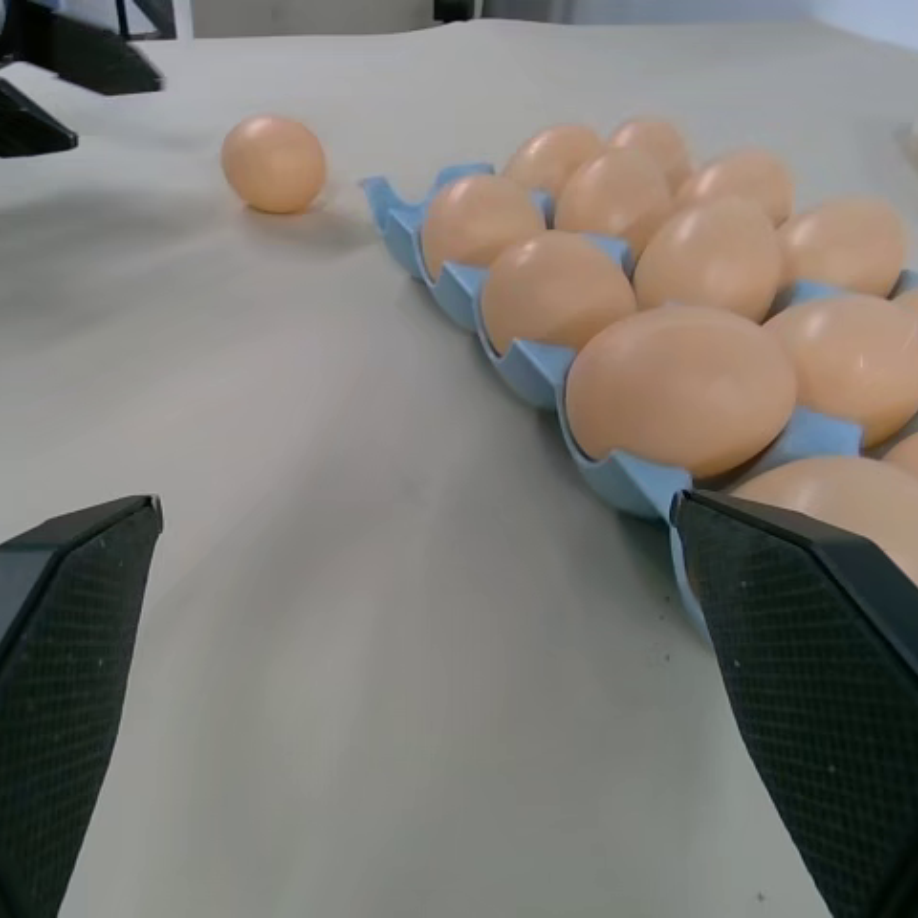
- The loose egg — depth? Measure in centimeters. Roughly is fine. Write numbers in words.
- thirty-two centimetres
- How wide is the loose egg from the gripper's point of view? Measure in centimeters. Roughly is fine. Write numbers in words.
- five centimetres
